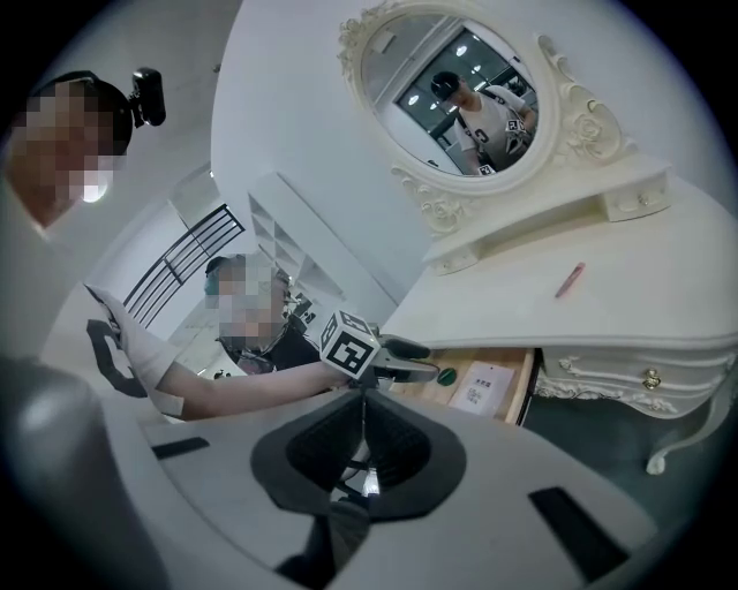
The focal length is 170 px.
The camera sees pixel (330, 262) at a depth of 44.9 in.
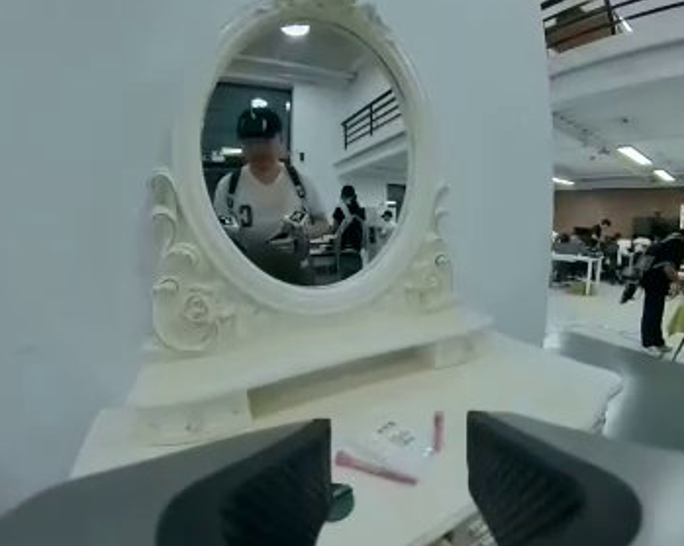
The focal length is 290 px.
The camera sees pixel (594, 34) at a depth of 72.3 in.
